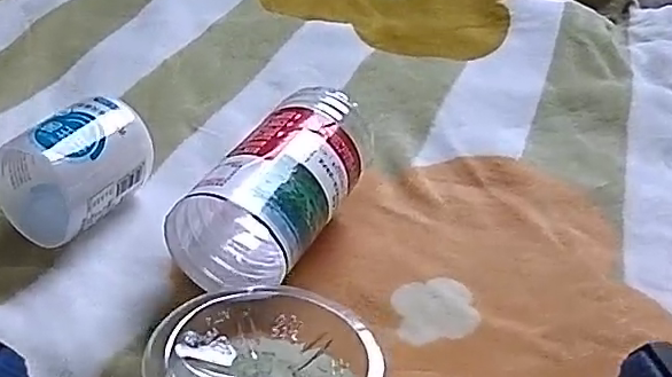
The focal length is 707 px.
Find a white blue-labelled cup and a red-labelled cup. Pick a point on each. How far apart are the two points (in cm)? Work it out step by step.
White blue-labelled cup: at (74, 169), depth ≈ 33.4 cm
Red-labelled cup: at (272, 189), depth ≈ 31.6 cm
Gap in the image plane ≈ 10.0 cm
Depth gap = 33.4 − 31.6 = 1.8 cm
Straight-line distance = √(gap in the image plane² + depth gap²) = √(10.0² + 1.8²) = 10.2 cm
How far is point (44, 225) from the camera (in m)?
0.343
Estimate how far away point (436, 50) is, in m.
0.563
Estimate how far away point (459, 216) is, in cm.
39.6
